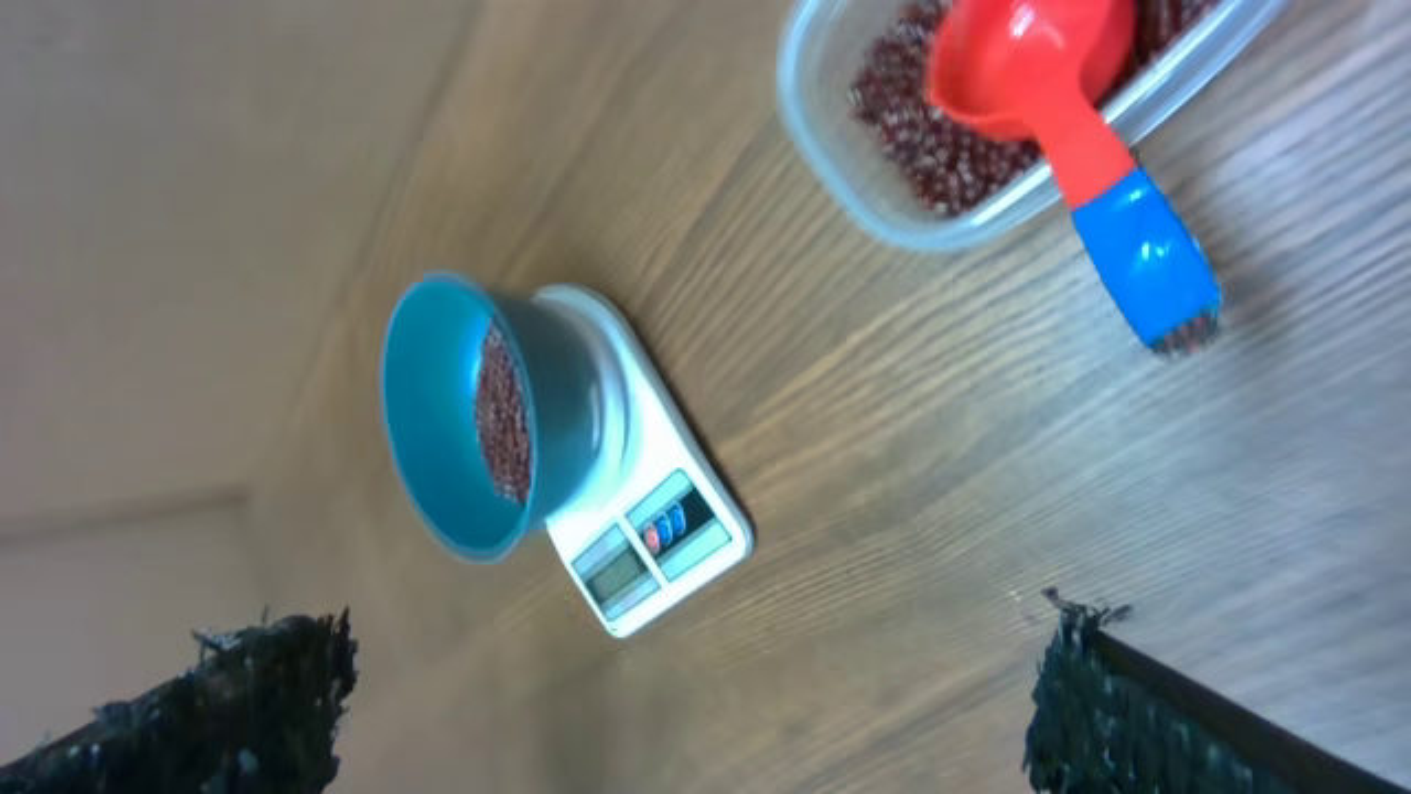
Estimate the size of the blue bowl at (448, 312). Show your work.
Actual size ≈ 15.2 cm
Opposite edges: (486, 292), (495, 561)
Apparent size = √((495 − 486)² + (561 − 292)²) = 269 px
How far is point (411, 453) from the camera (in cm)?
47.6
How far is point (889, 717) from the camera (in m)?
0.372
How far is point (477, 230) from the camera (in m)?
0.553
